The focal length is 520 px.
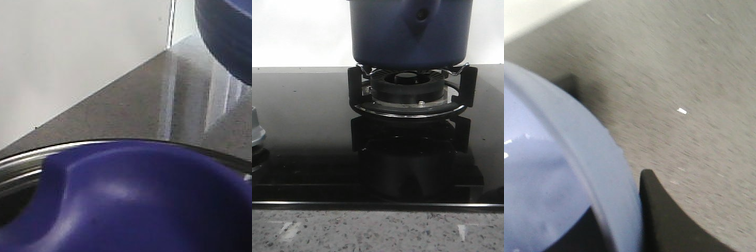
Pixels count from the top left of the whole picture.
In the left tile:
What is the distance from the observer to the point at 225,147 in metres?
0.649

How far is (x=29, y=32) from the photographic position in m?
0.579

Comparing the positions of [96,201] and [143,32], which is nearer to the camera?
[96,201]

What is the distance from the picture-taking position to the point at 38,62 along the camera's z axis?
0.611 m

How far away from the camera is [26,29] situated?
57.1 cm

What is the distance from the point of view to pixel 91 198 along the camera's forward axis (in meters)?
0.103

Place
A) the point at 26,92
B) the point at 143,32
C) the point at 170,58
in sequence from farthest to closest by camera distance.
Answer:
the point at 170,58
the point at 143,32
the point at 26,92

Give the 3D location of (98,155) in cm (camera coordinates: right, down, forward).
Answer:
(-0.6, 0.6, 10.7)

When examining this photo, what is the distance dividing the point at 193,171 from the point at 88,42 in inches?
23.69

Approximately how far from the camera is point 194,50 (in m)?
0.910

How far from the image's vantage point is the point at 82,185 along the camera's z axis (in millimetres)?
103

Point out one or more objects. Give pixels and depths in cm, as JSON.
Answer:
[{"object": "dark blue lid knob", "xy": [123, 248], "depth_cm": 9.9}]

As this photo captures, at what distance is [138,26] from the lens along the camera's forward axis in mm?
799

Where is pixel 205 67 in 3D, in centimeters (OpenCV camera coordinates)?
(12.9, -9.4, 84.9)

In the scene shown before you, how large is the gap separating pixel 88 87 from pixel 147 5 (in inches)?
6.90

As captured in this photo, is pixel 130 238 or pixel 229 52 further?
pixel 229 52

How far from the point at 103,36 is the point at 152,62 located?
15.5 centimetres

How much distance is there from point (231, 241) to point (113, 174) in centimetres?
2.6
